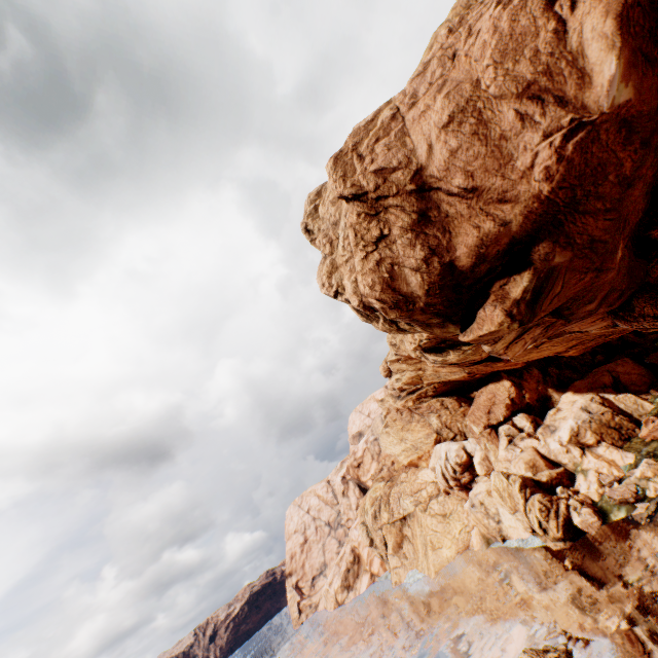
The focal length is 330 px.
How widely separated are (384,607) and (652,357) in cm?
5529

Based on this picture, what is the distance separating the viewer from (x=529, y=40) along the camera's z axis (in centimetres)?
1329

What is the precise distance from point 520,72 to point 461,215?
5840 mm

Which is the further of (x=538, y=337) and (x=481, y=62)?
(x=538, y=337)

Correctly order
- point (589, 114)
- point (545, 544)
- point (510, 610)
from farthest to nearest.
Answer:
point (545, 544)
point (510, 610)
point (589, 114)

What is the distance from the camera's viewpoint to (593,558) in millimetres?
29141

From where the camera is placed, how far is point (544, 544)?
121ft

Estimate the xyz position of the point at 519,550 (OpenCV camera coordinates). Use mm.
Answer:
(22934, 26643, 39562)

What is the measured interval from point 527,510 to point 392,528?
1443 inches

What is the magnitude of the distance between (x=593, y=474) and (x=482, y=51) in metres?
41.6

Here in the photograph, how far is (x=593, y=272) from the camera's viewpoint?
17.1m

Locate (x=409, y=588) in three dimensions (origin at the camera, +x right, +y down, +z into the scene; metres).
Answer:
(13.32, 42.83, 54.28)

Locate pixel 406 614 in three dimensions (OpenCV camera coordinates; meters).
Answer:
(10.96, 40.30, 46.47)

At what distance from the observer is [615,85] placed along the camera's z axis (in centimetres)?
1207

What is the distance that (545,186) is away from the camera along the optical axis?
1403cm

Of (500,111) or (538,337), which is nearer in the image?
(500,111)

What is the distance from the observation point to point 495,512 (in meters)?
45.3

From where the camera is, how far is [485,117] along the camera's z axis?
14492mm

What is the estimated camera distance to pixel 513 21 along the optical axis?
13.6m

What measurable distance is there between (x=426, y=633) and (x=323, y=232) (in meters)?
45.9

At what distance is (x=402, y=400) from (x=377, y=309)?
47.2m

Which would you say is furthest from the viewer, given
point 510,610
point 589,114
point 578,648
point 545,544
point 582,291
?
point 545,544

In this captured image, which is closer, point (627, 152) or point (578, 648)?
point (627, 152)
